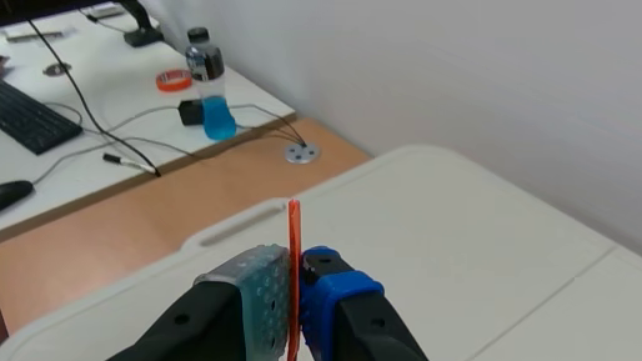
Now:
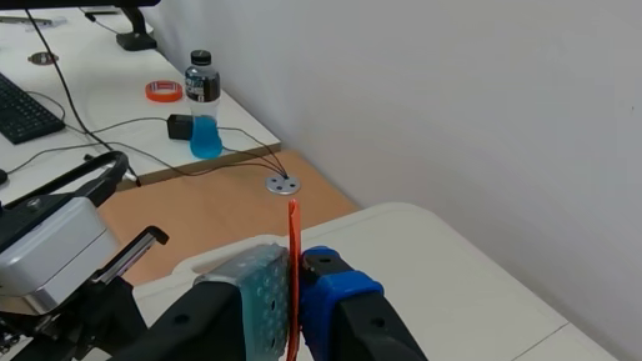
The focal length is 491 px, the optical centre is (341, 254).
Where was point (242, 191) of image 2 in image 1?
[261, 166]
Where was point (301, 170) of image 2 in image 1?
[319, 136]
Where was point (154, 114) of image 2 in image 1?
[164, 103]
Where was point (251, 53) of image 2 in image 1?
[252, 24]
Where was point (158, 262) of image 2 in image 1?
hidden
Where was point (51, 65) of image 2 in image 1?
[64, 75]
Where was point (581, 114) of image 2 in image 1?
[605, 9]
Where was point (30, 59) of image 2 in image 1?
[45, 72]
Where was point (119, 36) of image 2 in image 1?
[126, 35]
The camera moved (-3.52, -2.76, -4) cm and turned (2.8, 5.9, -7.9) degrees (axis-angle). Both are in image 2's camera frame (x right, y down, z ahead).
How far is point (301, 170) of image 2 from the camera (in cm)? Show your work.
Same point in image 1: (319, 136)
Lens distortion: small
Without the rotation = (319, 136) rotated by (-2.8, -5.9, 7.9) degrees = (283, 155)
Parallax in x = 283 − 301 = -18 px
Pixels from centre = 283 − 341 = -58 px
Depth = (focal length × move right − pixels from centre × move ahead) / parallax = (491 × (-3.52) − (-58) × (-4)) / (-18) = (-1728.32 − 232) / (-18) = -1960.32 / (-18) = 108.9 cm
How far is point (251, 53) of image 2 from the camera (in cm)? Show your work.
Same point in image 1: (252, 24)
Lens distortion: small
Without the rotation = (252, 24) rotated by (-2.8, -5.9, 7.9) degrees = (233, 35)
Parallax in x = 233 − 251 = -18 px
Pixels from centre = 233 − 341 = -108 px
Depth = (focal length × move right − pixels from centre × move ahead) / parallax = (491 × (-3.52) − (-108) × (-4)) / (-18) = (-1728.32 − 432) / (-18) = -2160.32 / (-18) = 120.0 cm
